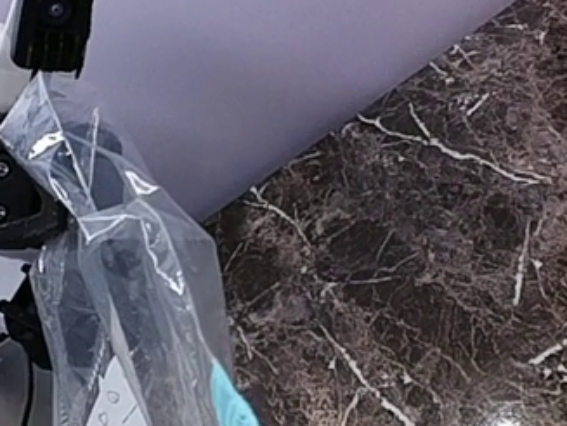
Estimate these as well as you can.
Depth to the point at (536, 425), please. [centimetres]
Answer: 36cm
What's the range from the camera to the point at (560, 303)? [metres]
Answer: 0.42m
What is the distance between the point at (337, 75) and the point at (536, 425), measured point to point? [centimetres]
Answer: 51cm
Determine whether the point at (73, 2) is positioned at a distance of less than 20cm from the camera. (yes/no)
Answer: no
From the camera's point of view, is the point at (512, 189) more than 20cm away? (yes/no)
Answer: yes
